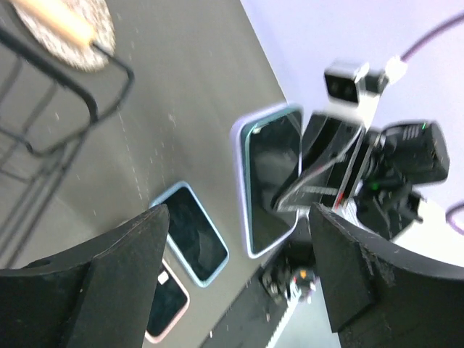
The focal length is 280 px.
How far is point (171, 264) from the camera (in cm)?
41.2
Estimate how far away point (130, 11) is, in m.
0.434
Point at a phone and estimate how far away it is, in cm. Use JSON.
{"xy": [196, 241], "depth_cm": 43.6}
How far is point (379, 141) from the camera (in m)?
0.343
